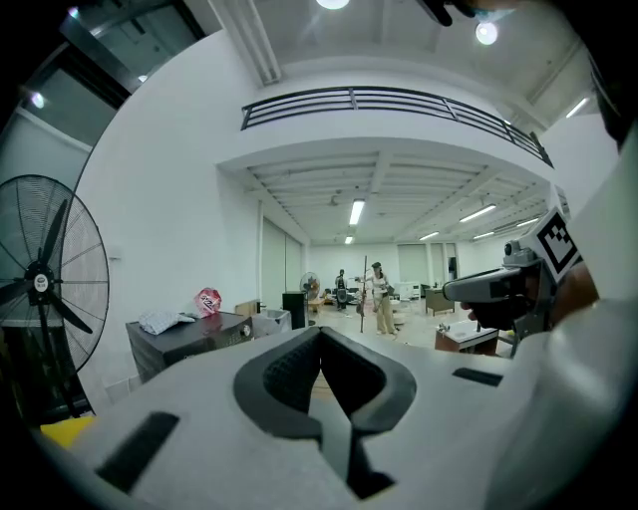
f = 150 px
pixel column 278, row 129 camera distance = 1.36 m
pixel column 313, row 240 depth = 5.86 m
pixel column 278, row 224 vs pixel column 224, row 298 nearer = Pixel column 224, row 298
pixel column 273, row 266 depth from viewpoint = 3.44 m
